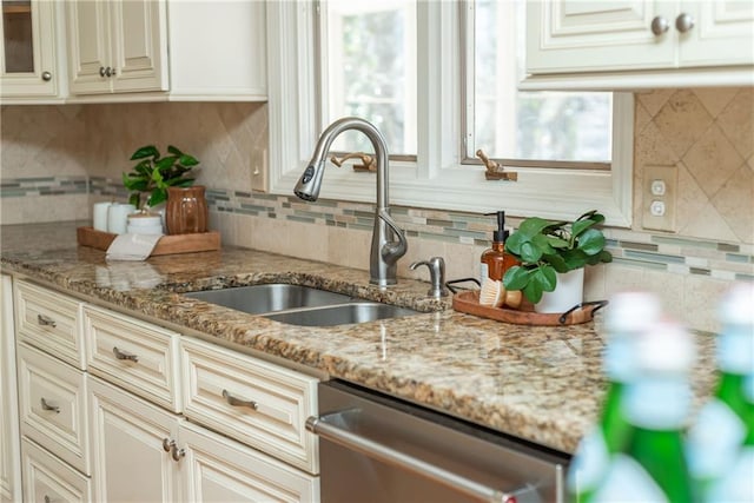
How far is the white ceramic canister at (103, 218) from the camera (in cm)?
334.8
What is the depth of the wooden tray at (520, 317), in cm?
194.0
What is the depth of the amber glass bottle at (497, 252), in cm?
203.5
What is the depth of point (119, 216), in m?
3.277
